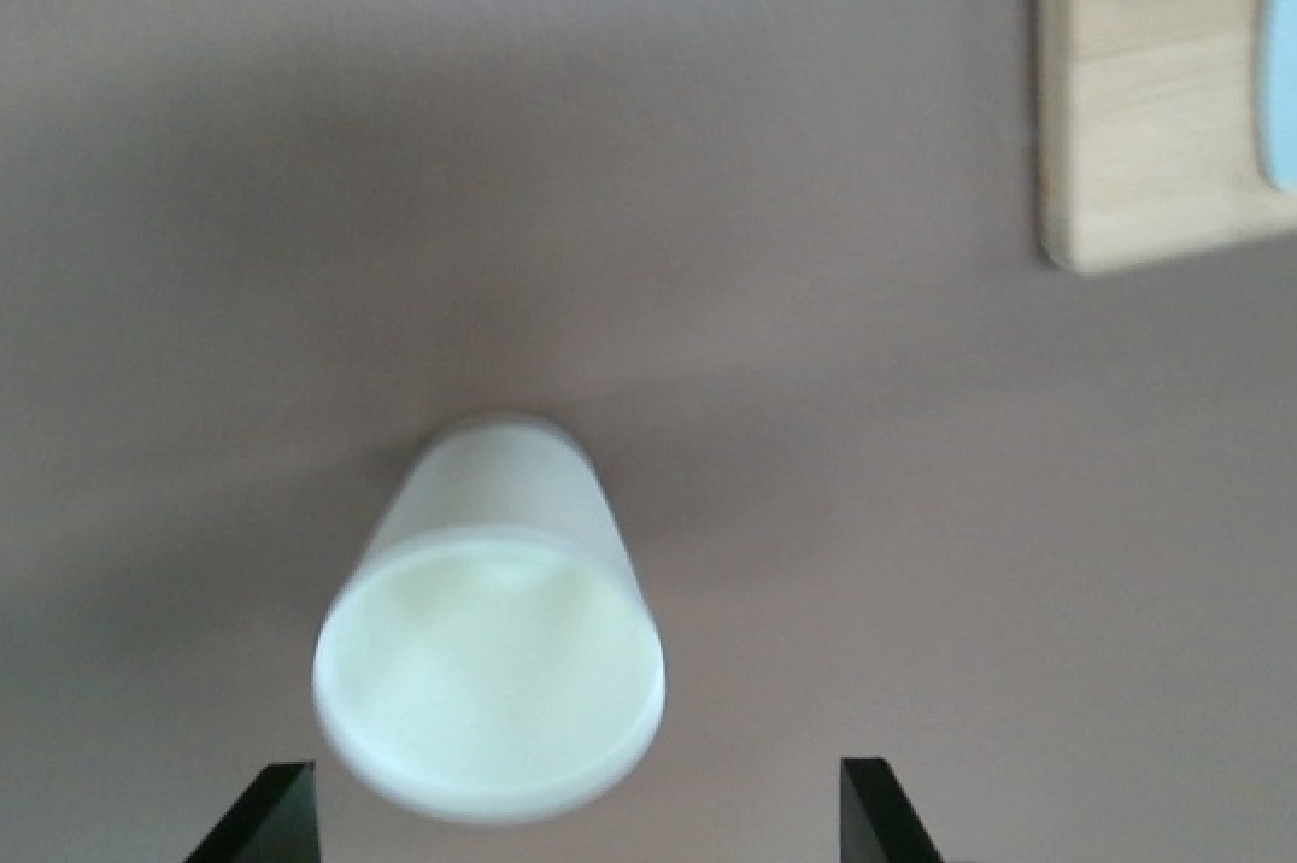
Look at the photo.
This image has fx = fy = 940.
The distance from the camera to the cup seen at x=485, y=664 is 26 centimeters.
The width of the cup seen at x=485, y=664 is 8 centimeters.
